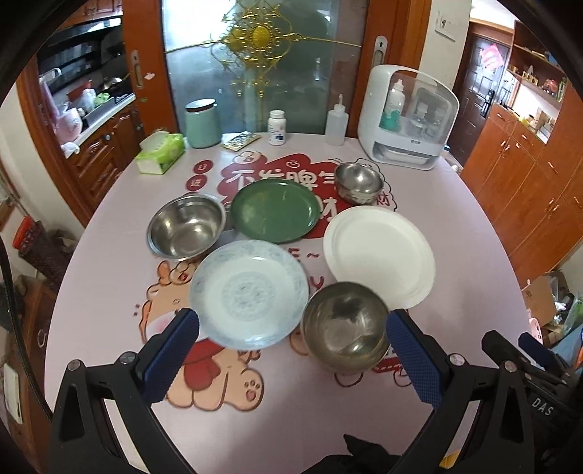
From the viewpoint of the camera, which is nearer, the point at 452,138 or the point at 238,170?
the point at 238,170

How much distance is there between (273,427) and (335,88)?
0.847 meters

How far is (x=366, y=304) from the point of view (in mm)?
292

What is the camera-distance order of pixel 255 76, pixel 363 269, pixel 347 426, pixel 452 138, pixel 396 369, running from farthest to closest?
1. pixel 452 138
2. pixel 255 76
3. pixel 363 269
4. pixel 396 369
5. pixel 347 426

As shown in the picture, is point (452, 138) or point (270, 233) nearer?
point (270, 233)

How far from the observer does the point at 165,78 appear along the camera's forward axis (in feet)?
1.565

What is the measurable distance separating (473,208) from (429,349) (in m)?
0.710

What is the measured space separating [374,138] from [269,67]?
0.382 m

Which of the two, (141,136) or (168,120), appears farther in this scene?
(141,136)

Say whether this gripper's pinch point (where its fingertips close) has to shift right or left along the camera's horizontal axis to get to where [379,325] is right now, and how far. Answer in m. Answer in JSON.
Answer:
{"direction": "right", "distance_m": 0.122}

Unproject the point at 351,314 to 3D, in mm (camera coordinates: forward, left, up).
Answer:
(299, -87, -95)

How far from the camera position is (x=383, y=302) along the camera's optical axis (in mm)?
277

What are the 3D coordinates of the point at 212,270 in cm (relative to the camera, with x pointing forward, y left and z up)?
(34.8, 12.5, -3.7)

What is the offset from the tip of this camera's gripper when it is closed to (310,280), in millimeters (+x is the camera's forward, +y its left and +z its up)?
(237, -34, -20)

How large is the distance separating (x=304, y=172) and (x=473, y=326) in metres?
0.527

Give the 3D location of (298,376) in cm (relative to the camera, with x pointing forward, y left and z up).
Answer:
(27.6, -1.2, -18.0)

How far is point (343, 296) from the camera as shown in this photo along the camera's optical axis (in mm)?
291

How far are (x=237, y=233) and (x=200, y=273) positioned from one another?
0.379ft

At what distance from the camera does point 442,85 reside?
39.0 cm

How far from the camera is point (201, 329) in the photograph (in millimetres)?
308

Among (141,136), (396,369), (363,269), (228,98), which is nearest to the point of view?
(396,369)

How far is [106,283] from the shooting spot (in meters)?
0.331

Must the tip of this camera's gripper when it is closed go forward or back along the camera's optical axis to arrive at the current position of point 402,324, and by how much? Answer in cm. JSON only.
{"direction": "back", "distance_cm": 3.7}

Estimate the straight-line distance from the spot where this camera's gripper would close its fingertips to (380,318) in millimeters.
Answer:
203

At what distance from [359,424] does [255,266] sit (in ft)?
0.983

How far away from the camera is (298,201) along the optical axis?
458 mm

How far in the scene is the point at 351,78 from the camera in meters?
0.541
